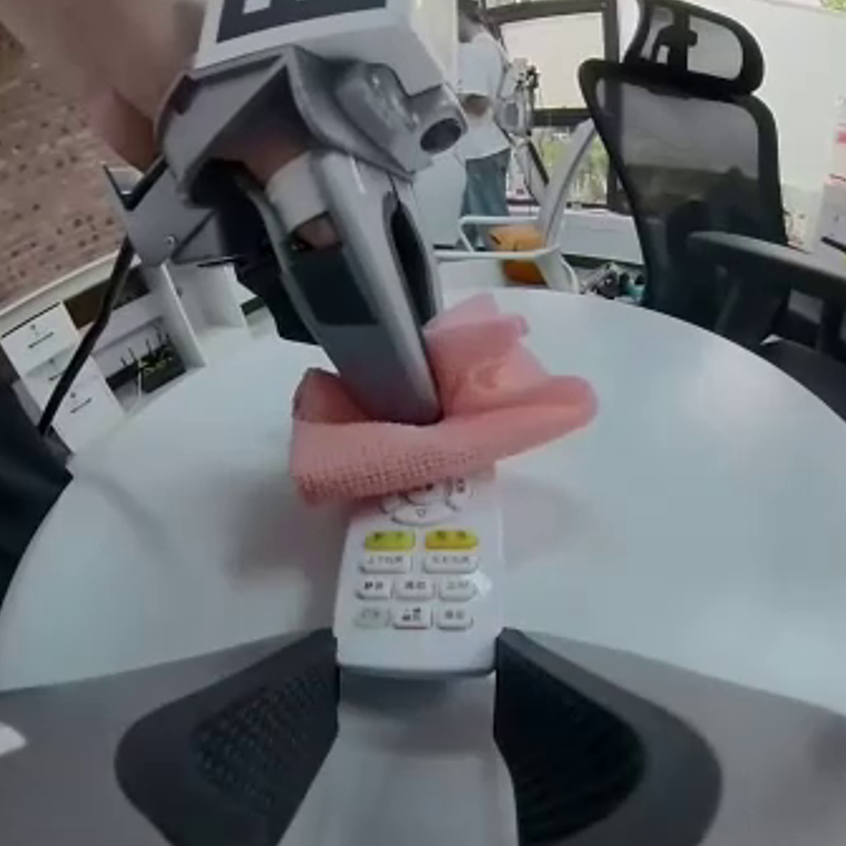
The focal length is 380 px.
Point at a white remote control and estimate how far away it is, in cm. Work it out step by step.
Pixel: (421, 565)
Edge pixels: (341, 574), (502, 574)
Size in pixels = 502 - 341 = 161 px
True size ~ 5.1 cm
Distance = focal length * true size / size in pixels = 380 * 5.1 / 161 = 12.0 cm
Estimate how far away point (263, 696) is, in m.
0.072
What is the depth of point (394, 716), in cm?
10.2
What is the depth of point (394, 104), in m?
0.101
